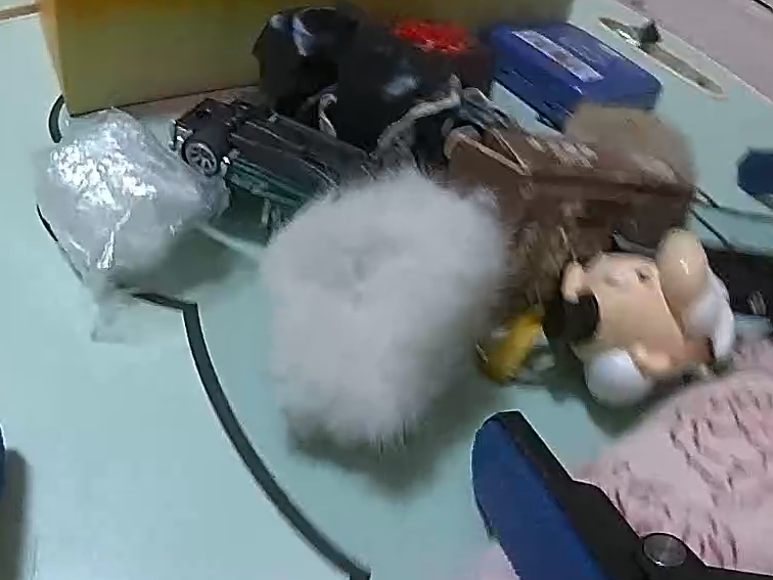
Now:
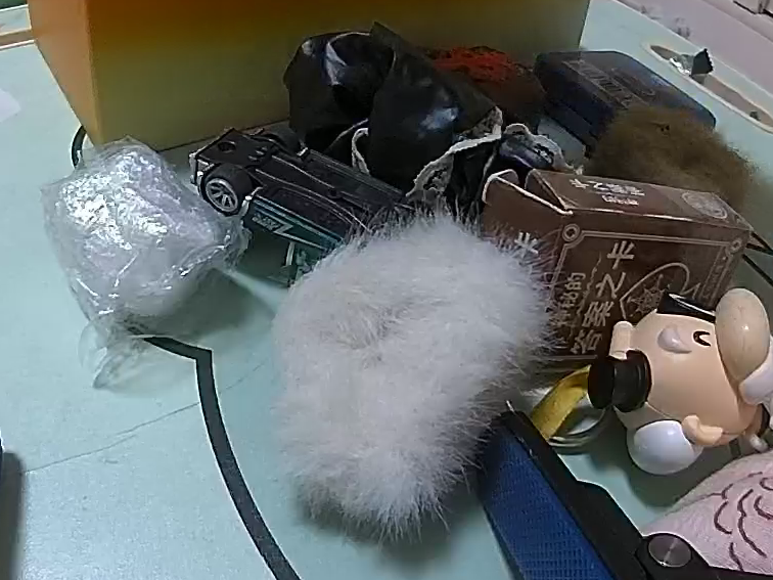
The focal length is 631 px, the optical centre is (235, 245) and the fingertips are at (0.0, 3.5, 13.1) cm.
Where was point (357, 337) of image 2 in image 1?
[336, 279]
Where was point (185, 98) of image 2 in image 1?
[164, 67]
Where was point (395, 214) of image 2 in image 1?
[363, 170]
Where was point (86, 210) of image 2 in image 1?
[77, 174]
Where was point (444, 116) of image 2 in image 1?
[405, 82]
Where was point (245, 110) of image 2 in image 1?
[217, 80]
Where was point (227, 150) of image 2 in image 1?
[204, 118]
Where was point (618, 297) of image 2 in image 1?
[570, 248]
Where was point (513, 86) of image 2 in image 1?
[468, 55]
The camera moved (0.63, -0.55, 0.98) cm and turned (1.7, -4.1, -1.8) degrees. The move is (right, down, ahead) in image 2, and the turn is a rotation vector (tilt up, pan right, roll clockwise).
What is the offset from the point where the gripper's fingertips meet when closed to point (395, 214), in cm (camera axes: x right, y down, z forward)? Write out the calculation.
In image 1: (363, 170)
Lens distortion: small
With the camera's turn undone = (363, 170) rotated by (-1.7, 4.1, 1.8) degrees = (412, 193)
Shift in y = 193 - 214 = -21 px
Pixels from centre = 193 - 245 = -52 px
Depth = (focal length * move down - pixels from centre * move ahead) / shift = (631 * (-0.55) - (-52) * 0.98) / (-21) = (-347.05 - (-50.96)) / (-21) = -296.09 / (-21) = 14.1 cm
Right of the camera = (x - centre x) * depth / focal length = (395 - 235) * 14.1 / 631 = 3.6 cm
Down from the camera = (y - centre y) * depth / focal length = (214 - 245) * 14.1 / 631 = -0.7 cm
From the fingertips = (right, down, depth) - fingertips = (3.6, -0.7, 14.1) - (0.0, 3.5, 13.1) = (3.6, -4.2, 1.0) cm
Would closing now pinch that exact spot? no
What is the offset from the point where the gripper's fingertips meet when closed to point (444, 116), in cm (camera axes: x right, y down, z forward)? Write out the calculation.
In image 1: (405, 82)
Lens distortion: too large to triangulate
Depth by eye ~ 14.2 cm
Right of the camera ~ 5.0 cm
Down from the camera ~ -3.1 cm
From the fingertips = (right, down, depth) - fingertips = (5.0, -3.1, 14.2) - (0.0, 3.5, 13.1) = (5.0, -6.6, 1.1) cm
Would closing now pinch that exact spot? no
